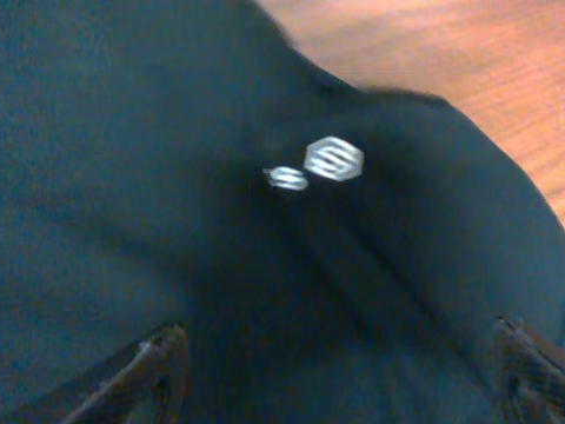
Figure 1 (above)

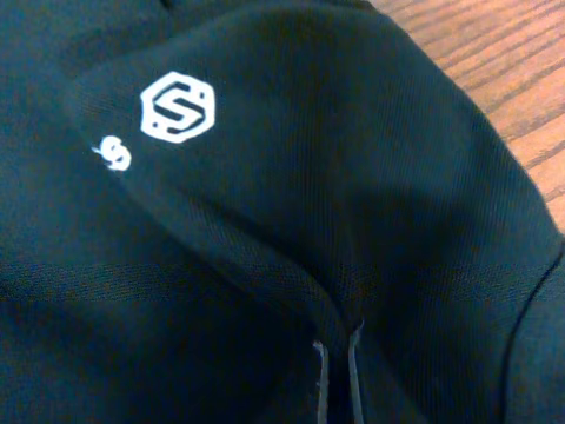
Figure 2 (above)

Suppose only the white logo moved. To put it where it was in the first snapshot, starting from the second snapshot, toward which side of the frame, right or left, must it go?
right
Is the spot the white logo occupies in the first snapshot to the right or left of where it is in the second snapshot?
right
